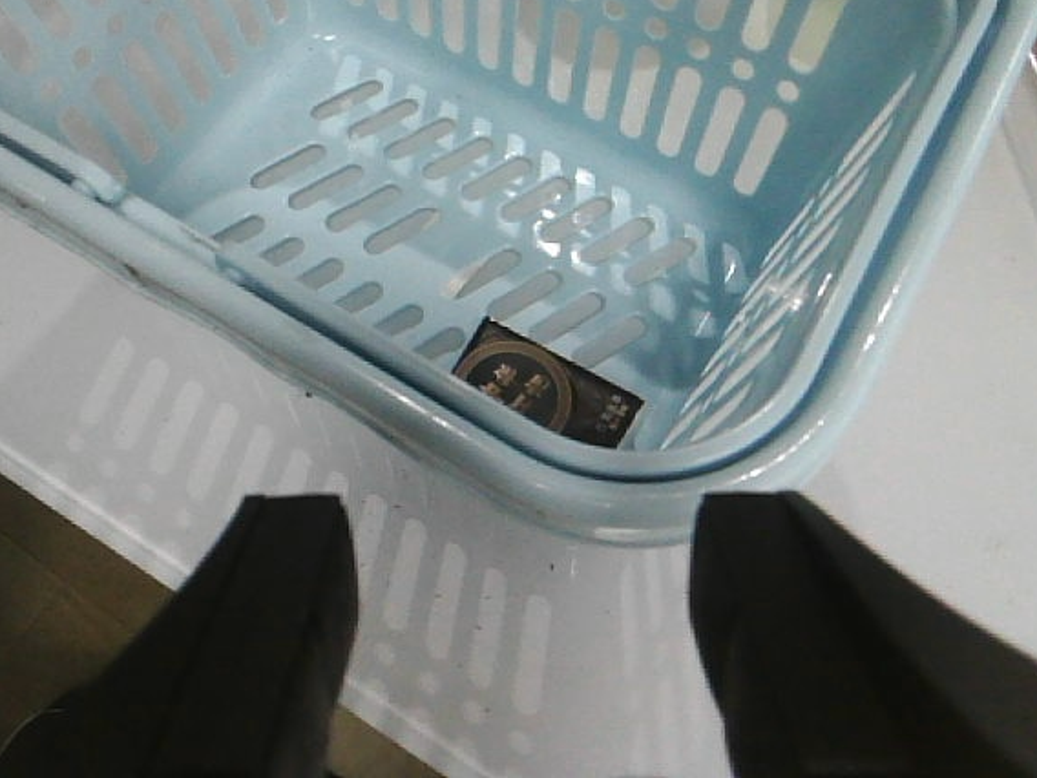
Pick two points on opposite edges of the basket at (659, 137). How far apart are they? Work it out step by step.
Physical size ~ 21.2 cm
Edges: (42, 221), (944, 221)
Apparent size = 944 - 42 = 902 px
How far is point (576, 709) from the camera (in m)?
0.339
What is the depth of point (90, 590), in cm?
111.1
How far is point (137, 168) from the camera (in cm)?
39.7
